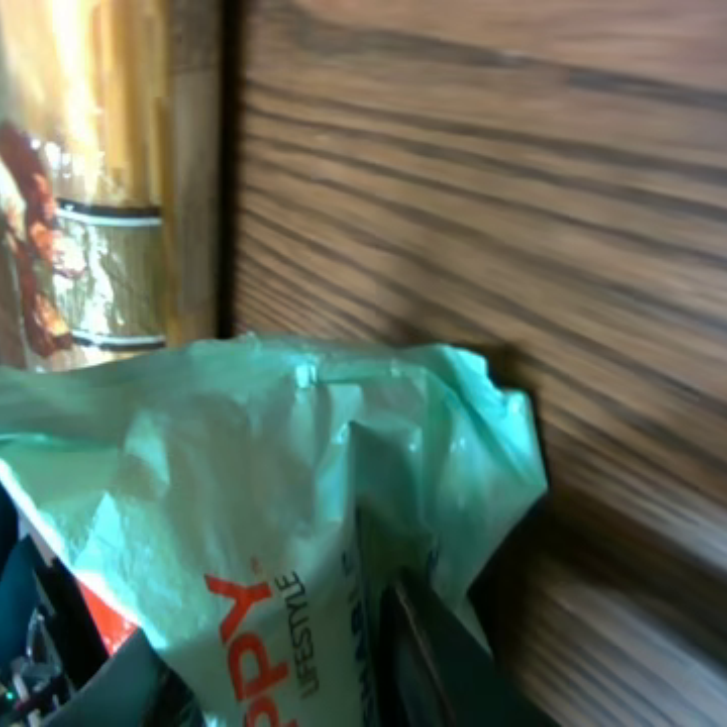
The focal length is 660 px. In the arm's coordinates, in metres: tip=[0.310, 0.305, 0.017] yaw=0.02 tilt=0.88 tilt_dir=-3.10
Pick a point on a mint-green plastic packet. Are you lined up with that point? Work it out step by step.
Mint-green plastic packet: pixel (241, 473)
Going straight down, the gripper lands at: (438, 518)
Error right in the image ≈ 0.000 m
Error up in the image ≈ 0.027 m
Image right, in the arm's axes = (cos(yaw), sin(yaw)) = (cos(0.02), sin(0.02)) = (1.000, 0.020)
Image up, in the arm's axes = (-sin(yaw), cos(yaw)) = (-0.020, 1.000)
Move = error right × image right + error up × image up = 0.000 × (1.000, 0.020) + 0.027 × (-0.020, 1.000) = (-0.001, 0.027) m
Goal = tip + move = (0.310, 0.305) + (-0.001, 0.027) = (0.309, 0.332) m
Length of the move = √((-0.001)² + 0.027²) = 0.027 m
Lined up (within 0.02 m)? 0.027 ≥ 0.02, so no
